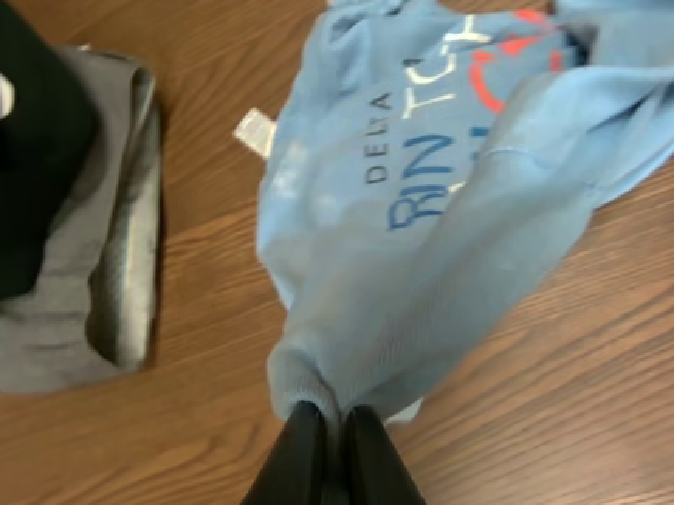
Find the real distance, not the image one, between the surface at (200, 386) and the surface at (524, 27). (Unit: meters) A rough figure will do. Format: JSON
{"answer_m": 0.35}
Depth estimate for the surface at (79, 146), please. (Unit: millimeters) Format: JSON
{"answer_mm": 342}
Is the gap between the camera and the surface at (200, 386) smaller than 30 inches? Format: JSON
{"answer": true}
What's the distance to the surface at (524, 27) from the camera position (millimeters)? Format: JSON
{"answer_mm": 335}
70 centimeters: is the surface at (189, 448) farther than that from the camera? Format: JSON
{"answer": false}
